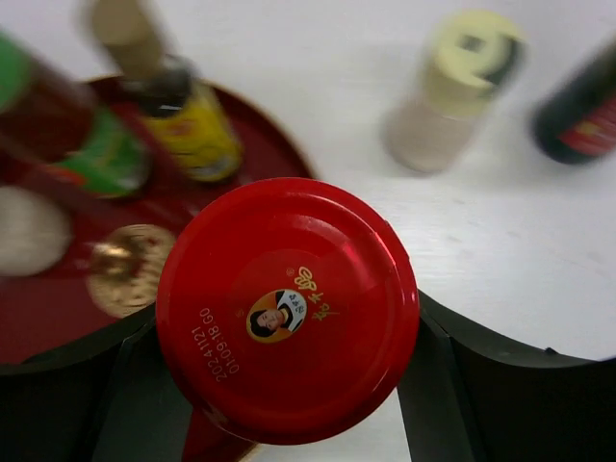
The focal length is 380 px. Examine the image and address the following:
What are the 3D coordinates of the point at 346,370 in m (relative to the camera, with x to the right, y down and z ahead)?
(0.009, 0.032, 0.090)

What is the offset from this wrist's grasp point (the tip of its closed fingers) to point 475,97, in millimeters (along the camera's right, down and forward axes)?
(93, -92, 51)

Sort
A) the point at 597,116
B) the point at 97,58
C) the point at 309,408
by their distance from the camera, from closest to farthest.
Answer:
the point at 309,408 → the point at 597,116 → the point at 97,58

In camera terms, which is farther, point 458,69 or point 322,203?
point 458,69

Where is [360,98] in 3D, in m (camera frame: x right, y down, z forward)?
(0.042, -0.111, 0.309)

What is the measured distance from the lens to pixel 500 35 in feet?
0.65

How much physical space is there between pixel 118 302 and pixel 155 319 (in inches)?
8.37

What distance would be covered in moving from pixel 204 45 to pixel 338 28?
0.380 ft

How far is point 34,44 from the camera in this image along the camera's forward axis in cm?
32.7

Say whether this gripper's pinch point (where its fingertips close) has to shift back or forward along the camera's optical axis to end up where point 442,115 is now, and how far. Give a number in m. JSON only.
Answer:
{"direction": "forward", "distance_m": 0.073}

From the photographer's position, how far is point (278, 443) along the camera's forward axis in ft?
0.29

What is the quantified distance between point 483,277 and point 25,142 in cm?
29.7

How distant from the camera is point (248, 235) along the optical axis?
3.77 inches

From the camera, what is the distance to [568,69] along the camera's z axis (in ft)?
1.02

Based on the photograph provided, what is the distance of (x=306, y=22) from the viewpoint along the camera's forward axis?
325 millimetres

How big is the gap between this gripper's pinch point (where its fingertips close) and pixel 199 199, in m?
0.17

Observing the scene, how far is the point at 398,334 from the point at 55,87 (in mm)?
203

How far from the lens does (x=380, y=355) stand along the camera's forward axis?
3.14 inches

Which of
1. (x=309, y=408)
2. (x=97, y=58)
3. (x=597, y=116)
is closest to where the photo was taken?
(x=309, y=408)

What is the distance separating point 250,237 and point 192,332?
1.05 inches

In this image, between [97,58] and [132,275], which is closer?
[132,275]

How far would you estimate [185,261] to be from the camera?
9.4 centimetres

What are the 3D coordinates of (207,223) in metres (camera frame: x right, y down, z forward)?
(-0.026, -0.003, 0.095)

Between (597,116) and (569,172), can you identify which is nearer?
(597,116)

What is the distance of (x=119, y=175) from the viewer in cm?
25.5

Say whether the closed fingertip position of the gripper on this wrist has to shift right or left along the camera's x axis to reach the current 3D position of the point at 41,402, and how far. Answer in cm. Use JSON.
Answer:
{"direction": "left", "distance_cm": 2.5}

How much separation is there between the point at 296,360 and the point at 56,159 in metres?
0.19
